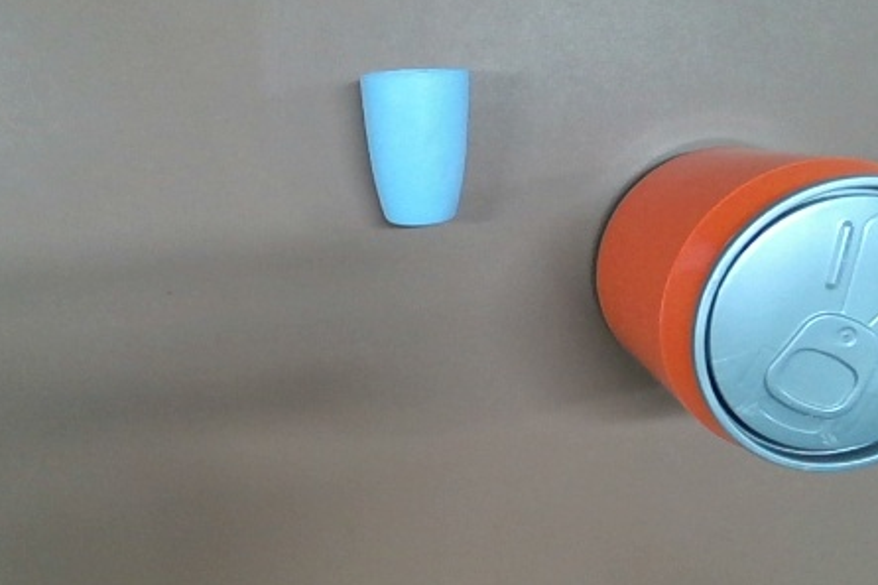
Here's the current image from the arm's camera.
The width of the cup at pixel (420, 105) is 2.7 inches.
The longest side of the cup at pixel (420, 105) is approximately 4.3 inches.
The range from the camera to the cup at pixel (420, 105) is 20.0 inches.
